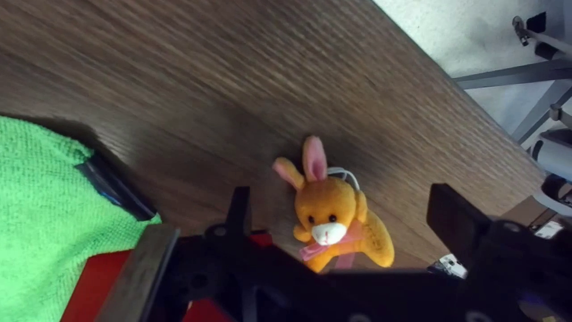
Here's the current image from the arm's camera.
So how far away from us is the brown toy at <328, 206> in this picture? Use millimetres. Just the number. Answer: 178
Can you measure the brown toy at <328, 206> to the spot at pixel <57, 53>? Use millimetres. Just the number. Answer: 145
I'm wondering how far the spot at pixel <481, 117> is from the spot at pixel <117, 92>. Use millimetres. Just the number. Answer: 196
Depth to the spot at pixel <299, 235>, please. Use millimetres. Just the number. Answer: 198
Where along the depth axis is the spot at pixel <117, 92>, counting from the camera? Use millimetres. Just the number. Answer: 154
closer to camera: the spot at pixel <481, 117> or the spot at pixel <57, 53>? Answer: spot at pixel <57, 53>
